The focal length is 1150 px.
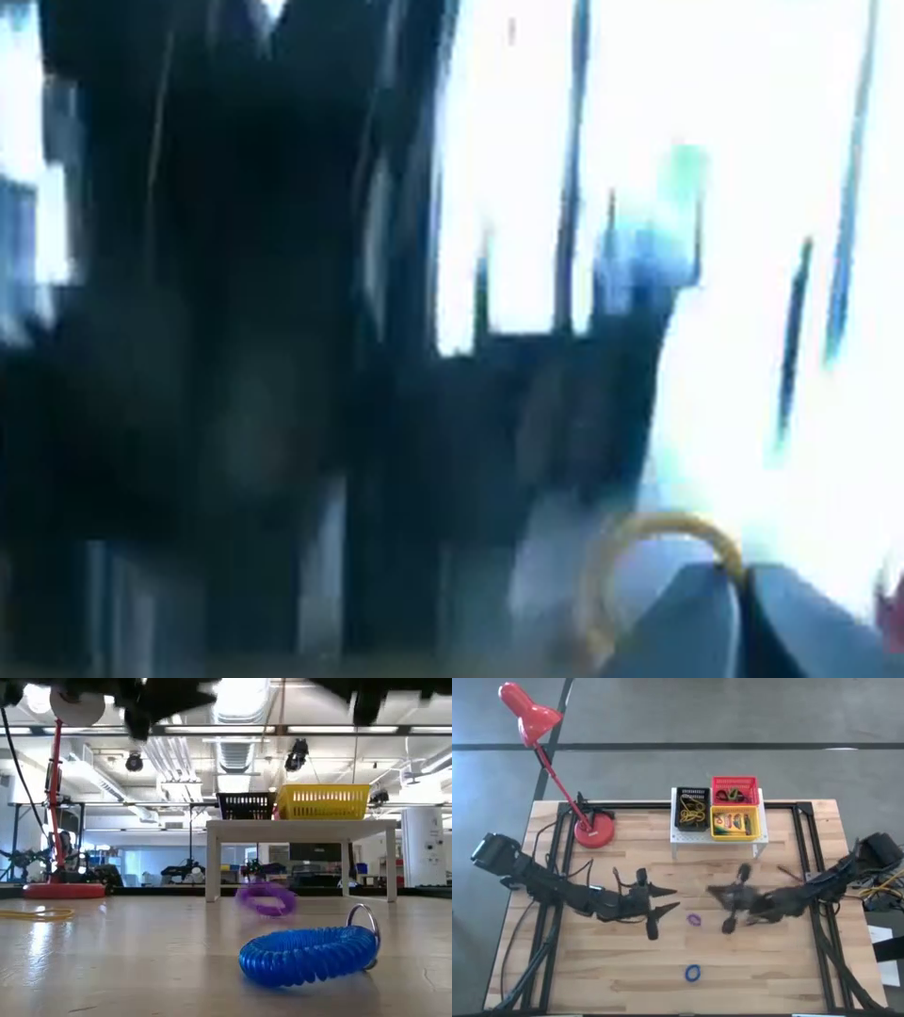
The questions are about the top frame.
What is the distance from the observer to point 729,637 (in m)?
0.084

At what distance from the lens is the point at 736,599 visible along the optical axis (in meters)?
0.095

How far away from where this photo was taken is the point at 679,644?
0.272ft

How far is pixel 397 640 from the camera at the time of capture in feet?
2.164

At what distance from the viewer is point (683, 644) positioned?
83mm
